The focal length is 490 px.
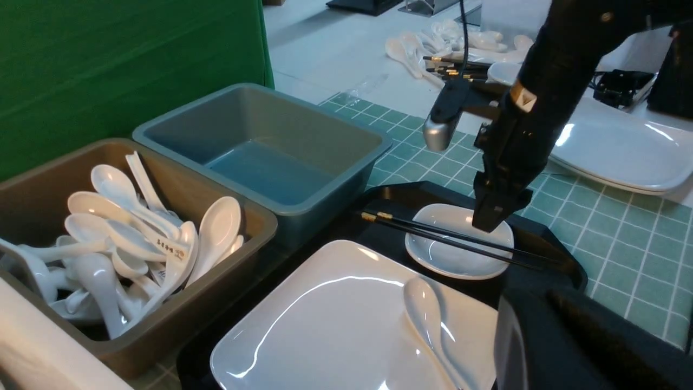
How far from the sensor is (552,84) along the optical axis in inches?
15.49

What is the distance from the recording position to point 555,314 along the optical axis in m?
0.101

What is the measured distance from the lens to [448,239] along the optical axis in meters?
0.631

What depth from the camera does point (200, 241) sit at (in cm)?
54.0

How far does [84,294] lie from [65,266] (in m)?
0.076

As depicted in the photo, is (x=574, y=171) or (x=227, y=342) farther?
(x=574, y=171)

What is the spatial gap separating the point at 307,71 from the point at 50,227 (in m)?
0.646

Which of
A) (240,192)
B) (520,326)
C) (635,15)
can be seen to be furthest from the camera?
(240,192)

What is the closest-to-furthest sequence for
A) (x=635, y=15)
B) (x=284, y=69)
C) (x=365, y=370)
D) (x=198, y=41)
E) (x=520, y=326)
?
(x=520, y=326) < (x=635, y=15) < (x=365, y=370) < (x=198, y=41) < (x=284, y=69)

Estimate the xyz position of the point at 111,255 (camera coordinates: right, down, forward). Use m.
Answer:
(-0.250, 0.058, 0.520)

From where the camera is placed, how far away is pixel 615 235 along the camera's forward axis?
0.663m

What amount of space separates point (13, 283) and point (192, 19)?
17.51 inches

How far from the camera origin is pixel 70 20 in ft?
1.882

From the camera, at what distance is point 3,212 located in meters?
0.571

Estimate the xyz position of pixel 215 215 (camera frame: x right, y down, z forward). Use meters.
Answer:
(-0.149, 0.016, 0.549)

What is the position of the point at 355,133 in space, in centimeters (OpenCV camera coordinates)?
(1.1, -9.8, 70.9)

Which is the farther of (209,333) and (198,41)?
(198,41)

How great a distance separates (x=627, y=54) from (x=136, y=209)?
0.983 meters

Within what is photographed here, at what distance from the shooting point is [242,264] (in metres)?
0.505

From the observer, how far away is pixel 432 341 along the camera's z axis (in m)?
0.504

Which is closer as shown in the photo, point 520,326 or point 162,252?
point 520,326

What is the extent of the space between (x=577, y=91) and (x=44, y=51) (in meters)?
0.565

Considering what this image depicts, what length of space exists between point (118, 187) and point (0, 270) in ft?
0.615
